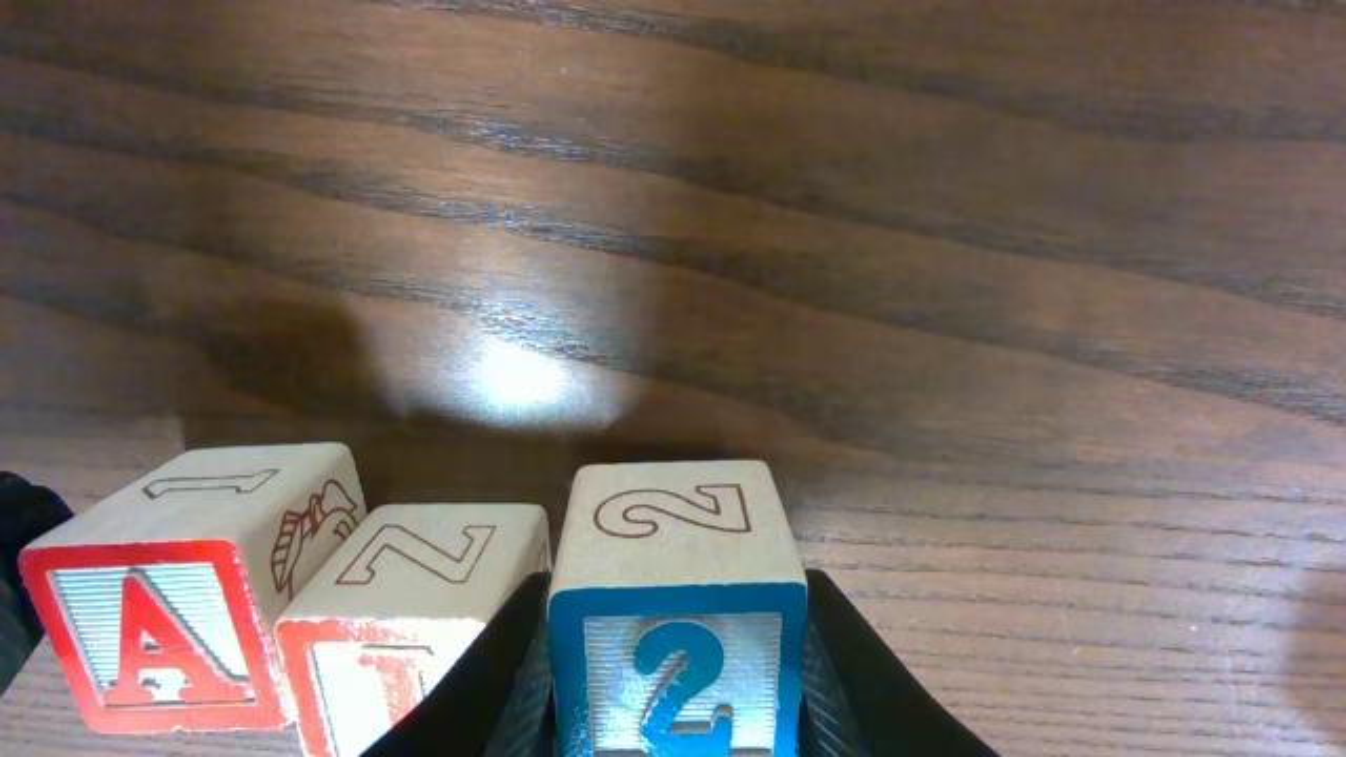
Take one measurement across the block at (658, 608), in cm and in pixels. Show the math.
Actual size ≈ 2.9 cm
Endpoints: (549, 609), (806, 607)
Size in pixels = √((806 − 549)² + (609 − 607)²) = 257 px
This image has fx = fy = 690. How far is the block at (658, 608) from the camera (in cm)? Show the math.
Distance = focal length × actual size ÷ size in pixels = 690 × 2.9 ÷ 257 = 7.8 cm
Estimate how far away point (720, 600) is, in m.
0.077
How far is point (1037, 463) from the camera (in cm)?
10.9
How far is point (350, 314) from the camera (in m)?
0.106
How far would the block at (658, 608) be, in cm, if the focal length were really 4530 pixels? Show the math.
Distance = focal length × actual size ÷ size in pixels = 4530 × 2.9 ÷ 257 = 51.1 cm
